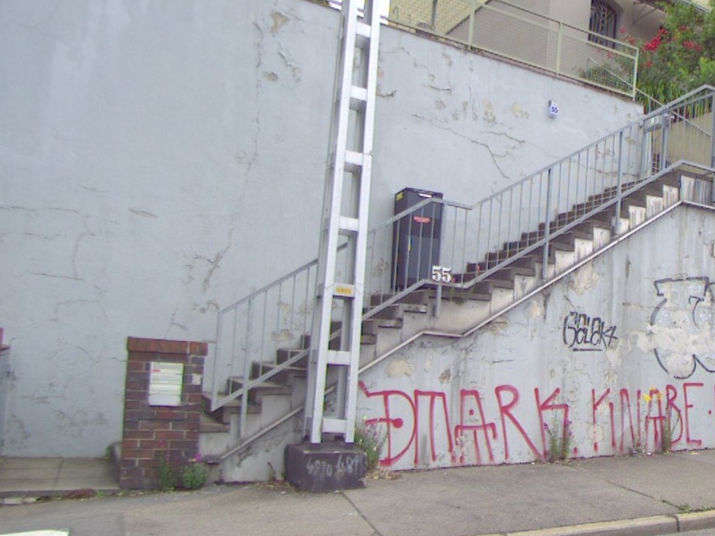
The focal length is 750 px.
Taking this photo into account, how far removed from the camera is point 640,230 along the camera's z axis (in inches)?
365

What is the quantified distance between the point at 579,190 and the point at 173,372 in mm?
6481

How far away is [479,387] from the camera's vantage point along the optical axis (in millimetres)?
8203

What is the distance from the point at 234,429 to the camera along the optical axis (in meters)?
7.15

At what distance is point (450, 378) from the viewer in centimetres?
809

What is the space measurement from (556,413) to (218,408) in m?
3.81

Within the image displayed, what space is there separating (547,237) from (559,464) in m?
2.74

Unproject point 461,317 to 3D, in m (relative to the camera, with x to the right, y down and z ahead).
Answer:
(1.15, 0.51, 8.22)

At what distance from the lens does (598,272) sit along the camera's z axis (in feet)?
29.4

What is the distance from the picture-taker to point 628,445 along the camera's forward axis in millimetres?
8691

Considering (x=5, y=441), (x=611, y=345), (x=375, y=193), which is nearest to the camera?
(x=5, y=441)

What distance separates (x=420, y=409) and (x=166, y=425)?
8.28 ft

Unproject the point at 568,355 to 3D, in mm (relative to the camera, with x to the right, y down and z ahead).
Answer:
(2495, 978, 8643)

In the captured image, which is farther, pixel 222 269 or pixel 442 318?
pixel 222 269

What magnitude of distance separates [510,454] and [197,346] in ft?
11.6

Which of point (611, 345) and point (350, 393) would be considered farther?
point (611, 345)

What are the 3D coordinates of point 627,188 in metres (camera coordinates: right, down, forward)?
(3.49, -1.03, 9.47)

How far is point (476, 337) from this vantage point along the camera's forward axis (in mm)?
8263

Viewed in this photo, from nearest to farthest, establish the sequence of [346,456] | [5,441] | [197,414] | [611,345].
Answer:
[346,456]
[197,414]
[5,441]
[611,345]

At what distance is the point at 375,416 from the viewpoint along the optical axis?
25.4 feet

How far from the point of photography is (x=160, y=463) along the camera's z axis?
6971mm

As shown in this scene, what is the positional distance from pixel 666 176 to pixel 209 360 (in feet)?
20.2
